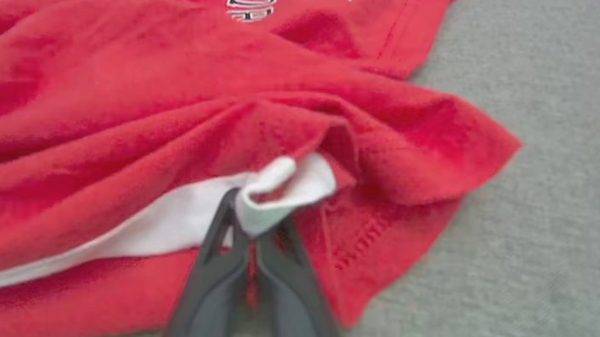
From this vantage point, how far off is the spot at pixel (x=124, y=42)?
around 0.124 meters
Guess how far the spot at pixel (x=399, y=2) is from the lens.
around 0.183 meters
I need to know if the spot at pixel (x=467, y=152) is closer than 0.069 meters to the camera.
no
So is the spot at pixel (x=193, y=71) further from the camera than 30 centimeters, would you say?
no
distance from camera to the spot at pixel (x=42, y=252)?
around 0.098 meters
